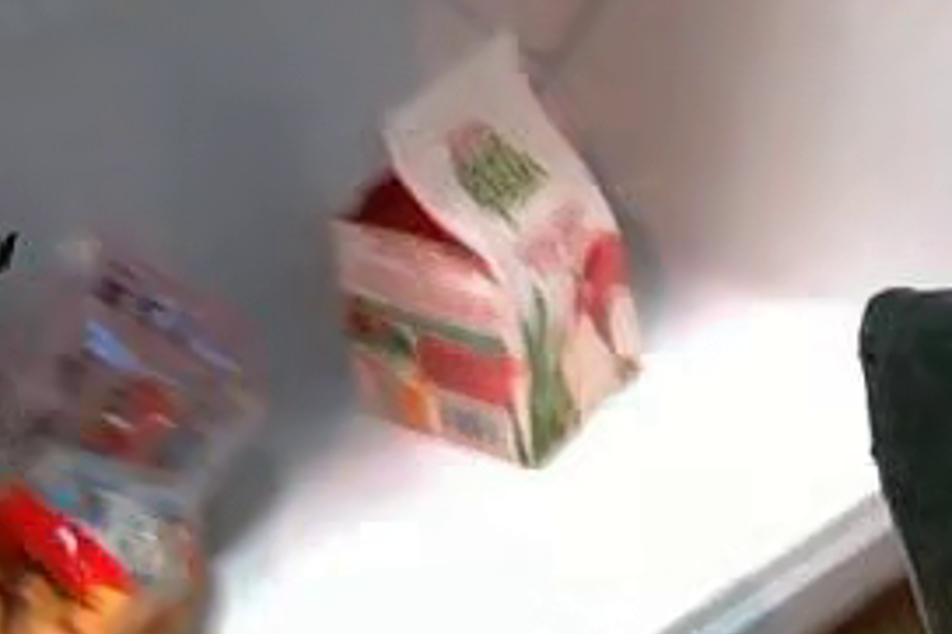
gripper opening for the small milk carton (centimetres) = 8.9
